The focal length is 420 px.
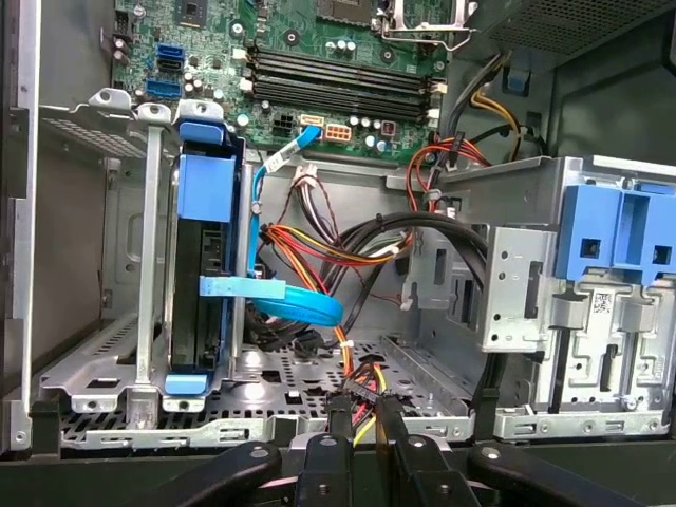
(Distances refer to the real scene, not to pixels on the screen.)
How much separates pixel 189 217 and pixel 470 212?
19.2cm

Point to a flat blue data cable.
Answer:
(286, 301)

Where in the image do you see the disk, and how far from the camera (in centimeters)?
[188, 238], 17.7 centimeters

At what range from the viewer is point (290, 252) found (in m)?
0.27

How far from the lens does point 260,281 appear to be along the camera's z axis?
0.17 meters

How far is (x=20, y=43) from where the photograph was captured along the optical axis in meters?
0.14

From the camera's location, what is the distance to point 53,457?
157 millimetres

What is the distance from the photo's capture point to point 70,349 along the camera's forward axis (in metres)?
0.24

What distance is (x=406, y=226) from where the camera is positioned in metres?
0.29

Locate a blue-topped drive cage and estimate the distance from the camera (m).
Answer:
(623, 233), 0.209 m

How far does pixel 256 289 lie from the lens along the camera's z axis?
0.17 metres

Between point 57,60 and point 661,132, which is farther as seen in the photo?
point 661,132

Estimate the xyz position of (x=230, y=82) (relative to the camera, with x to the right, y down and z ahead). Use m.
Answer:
(-0.078, -0.128, 0.302)

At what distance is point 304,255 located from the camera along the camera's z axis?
11.85 inches

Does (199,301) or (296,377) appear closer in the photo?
(199,301)

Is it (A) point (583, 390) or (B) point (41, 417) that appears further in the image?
(A) point (583, 390)

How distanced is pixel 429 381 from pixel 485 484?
0.485ft

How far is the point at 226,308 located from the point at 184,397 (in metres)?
0.04

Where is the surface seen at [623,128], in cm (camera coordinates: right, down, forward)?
(20.1, -9.2, 29.1)

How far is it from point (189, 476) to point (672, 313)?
0.25 meters
